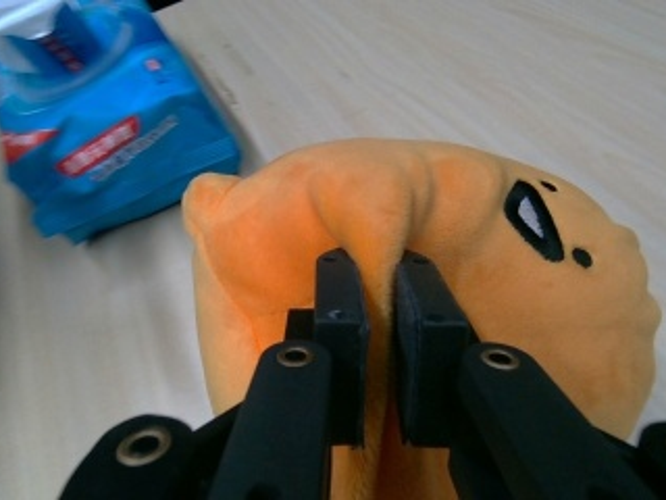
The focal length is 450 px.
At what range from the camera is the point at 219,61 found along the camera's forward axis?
0.376 metres

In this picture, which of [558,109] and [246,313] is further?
[558,109]

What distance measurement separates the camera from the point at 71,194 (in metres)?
0.230

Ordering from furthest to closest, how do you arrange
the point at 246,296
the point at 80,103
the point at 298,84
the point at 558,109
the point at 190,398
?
the point at 298,84 > the point at 558,109 > the point at 80,103 > the point at 190,398 > the point at 246,296

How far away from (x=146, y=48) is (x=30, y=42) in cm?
5.7

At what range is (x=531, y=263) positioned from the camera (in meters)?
0.107

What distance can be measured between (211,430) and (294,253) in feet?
0.161

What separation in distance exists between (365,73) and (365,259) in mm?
275

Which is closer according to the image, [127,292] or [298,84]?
[127,292]

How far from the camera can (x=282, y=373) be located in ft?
0.207

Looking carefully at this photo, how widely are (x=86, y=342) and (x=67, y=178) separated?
3.36 inches

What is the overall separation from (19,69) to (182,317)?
0.173m

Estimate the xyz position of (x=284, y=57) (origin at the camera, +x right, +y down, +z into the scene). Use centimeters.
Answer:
(-3.9, -15.5, 36.3)

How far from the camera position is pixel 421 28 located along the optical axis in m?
0.357

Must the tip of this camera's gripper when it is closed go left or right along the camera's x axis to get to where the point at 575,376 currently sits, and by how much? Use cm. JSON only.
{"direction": "right", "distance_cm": 4.6}

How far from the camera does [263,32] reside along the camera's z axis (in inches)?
15.43

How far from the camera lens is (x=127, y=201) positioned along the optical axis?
24.9 centimetres

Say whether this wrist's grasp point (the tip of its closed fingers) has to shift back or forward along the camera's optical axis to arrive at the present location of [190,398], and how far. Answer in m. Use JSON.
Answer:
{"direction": "forward", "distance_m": 0.094}

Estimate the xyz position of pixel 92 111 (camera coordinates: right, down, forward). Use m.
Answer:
(-0.121, -0.070, 0.225)

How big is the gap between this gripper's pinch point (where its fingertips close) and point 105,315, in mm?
185

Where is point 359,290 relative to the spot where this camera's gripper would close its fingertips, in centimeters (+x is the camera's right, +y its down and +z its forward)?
(-0.3, 0.1, -3.1)

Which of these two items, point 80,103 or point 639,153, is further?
point 639,153

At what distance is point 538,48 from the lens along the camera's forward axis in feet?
1.045

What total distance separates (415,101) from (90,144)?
0.201 metres

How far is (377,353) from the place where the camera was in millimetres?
87

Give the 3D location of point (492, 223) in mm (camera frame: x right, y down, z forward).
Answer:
(39, -6, 112)

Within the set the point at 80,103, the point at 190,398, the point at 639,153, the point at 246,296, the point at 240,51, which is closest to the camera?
the point at 246,296
